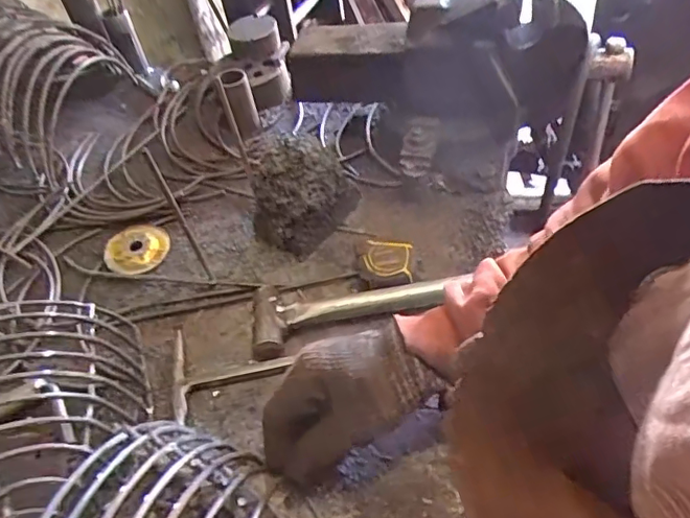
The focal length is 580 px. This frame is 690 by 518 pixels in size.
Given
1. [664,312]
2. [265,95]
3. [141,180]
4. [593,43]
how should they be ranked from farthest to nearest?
1. [265,95]
2. [141,180]
3. [593,43]
4. [664,312]

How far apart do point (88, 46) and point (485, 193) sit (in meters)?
0.550

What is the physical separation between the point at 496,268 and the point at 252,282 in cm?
28.8

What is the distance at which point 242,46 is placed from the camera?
810mm

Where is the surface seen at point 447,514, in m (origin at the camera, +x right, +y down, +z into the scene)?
(0.078, 0.193, 0.440)

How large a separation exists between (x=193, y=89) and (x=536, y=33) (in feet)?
1.540

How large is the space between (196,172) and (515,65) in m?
0.401

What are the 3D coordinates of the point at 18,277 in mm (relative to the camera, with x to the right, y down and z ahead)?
(-356, 20, 636)

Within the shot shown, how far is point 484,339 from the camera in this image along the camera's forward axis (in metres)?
0.238

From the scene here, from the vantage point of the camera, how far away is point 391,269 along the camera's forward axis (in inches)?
22.59

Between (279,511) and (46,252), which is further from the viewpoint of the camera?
(46,252)

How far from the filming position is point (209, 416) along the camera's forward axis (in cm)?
52.8

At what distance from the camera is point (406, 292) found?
0.567m

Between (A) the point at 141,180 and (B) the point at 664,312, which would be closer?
(B) the point at 664,312

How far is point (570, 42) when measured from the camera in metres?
0.581

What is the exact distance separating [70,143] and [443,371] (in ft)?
2.043

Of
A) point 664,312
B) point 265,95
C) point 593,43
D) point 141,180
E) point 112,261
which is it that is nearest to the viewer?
point 664,312

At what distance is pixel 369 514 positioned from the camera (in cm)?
44.9

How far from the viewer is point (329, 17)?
5.400 ft

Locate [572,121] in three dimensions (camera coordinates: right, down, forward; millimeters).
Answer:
(265, -160, 679)

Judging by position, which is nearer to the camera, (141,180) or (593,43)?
(593,43)

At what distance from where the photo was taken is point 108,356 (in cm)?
51.9

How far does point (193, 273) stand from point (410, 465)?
31.3 cm
